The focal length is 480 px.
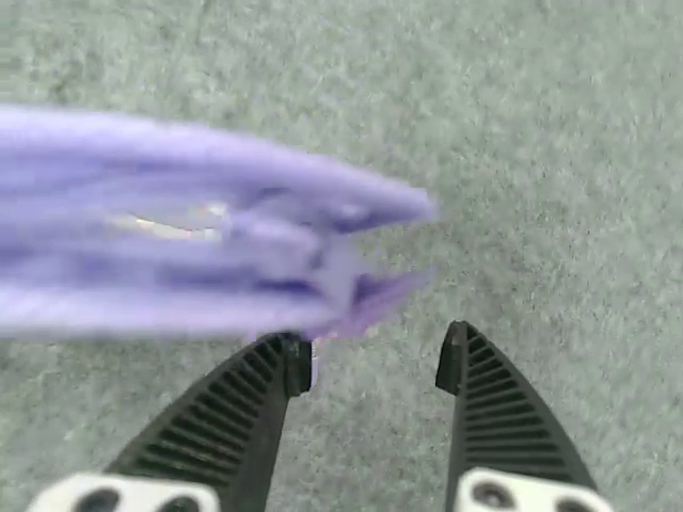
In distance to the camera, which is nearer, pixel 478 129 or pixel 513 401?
pixel 513 401

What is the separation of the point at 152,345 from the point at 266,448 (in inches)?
6.08

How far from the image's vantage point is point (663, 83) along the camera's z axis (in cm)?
33.4

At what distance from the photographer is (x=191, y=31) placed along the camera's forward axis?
0.836ft

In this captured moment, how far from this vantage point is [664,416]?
305 millimetres

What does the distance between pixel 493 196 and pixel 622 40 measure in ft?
0.51

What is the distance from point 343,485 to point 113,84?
235 mm

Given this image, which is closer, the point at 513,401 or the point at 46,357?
the point at 513,401

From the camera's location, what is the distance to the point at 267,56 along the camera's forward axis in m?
0.26

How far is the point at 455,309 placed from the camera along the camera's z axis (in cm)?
27.6

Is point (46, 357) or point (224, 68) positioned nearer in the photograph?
point (46, 357)

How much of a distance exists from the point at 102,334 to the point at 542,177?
0.26 meters

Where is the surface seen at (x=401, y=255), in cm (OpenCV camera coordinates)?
(2.8, -0.1, 27.1)

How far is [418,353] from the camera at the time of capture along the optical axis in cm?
26.8

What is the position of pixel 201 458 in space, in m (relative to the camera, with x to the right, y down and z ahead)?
(-0.026, 0.035, 0.083)

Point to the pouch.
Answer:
[204,251]

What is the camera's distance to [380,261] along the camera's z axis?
268 mm

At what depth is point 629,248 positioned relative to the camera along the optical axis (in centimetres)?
31.2
